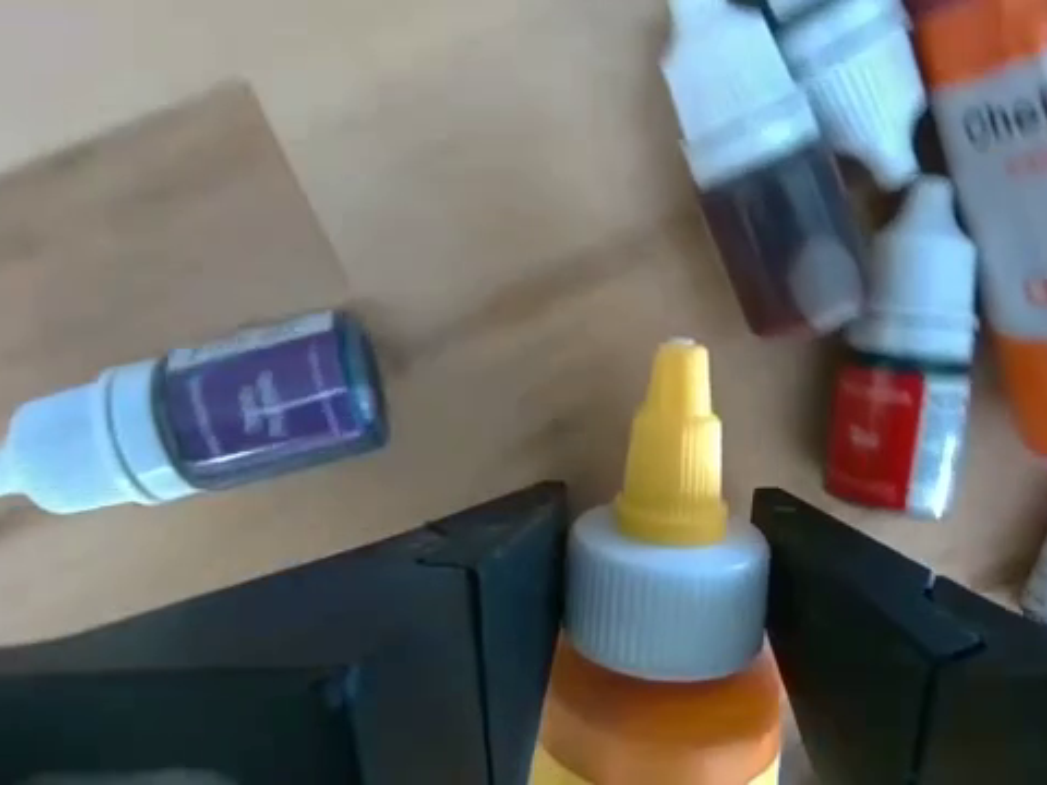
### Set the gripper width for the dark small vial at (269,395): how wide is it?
19 millimetres wide.

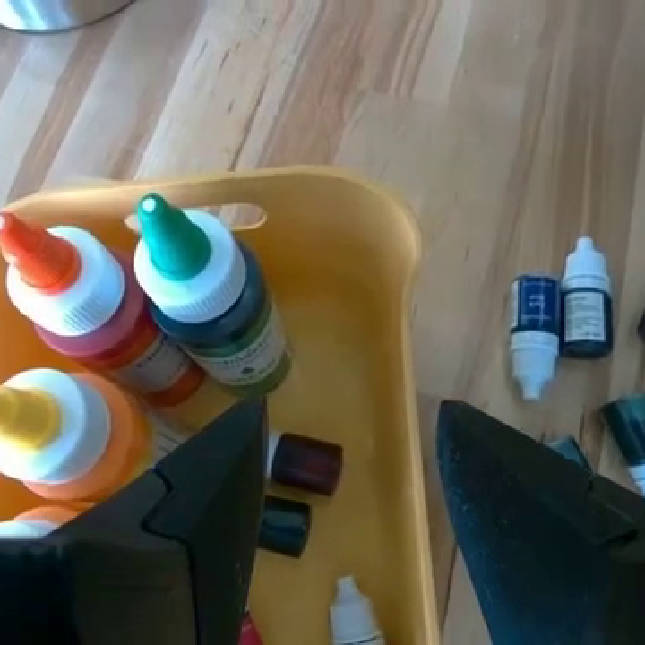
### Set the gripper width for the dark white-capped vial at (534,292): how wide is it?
18 millimetres wide.

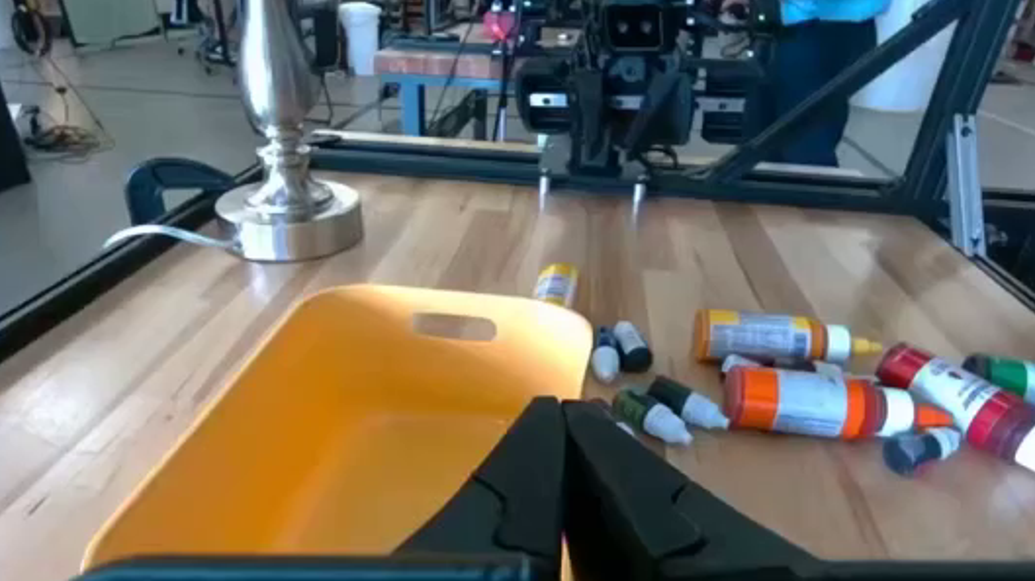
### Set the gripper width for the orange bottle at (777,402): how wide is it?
34 millimetres wide.

